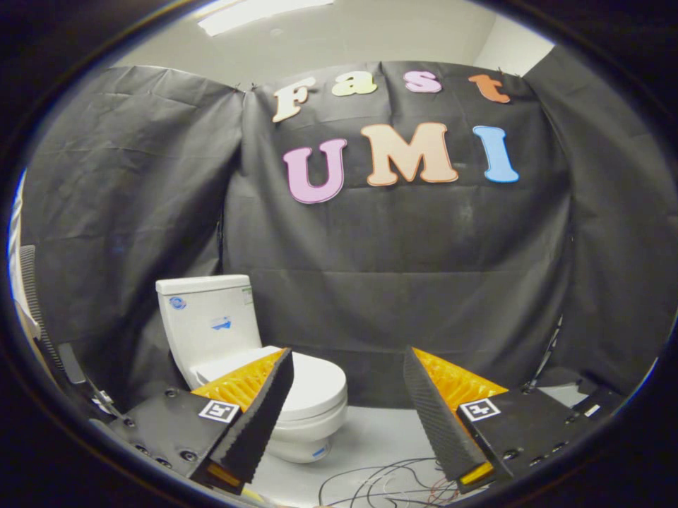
Along the camera's viewing axis, the surface at (429,254) is 781 mm out.
Along the camera's viewing axis, the pale floor near (377,430) is 546 mm out.
Along the camera's viewing axis, the surface at (515,368) is 612 mm out.
Along the camera's viewing axis, the white toilet near (228,332) is 672 mm out.
Along the camera's viewing axis, the surface at (368,358) is 825 mm out.
Along the camera's viewing axis, the surface at (431,125) is 721 mm out.
